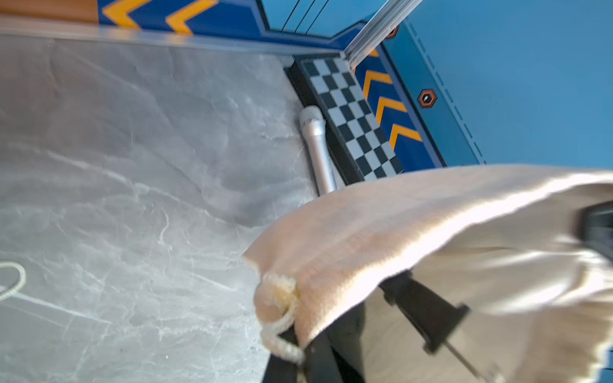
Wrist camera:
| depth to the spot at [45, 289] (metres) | 0.237 |
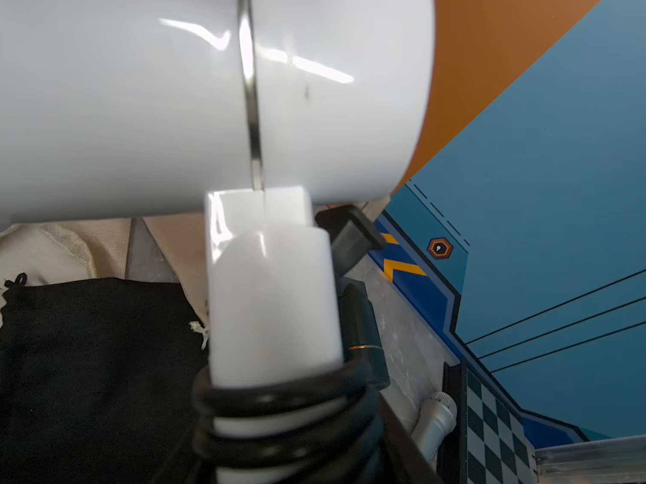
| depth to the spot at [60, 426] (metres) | 0.206 |
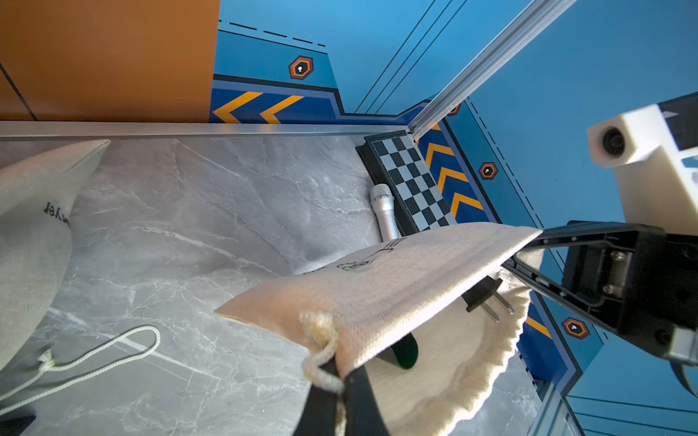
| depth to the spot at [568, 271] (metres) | 0.179 |
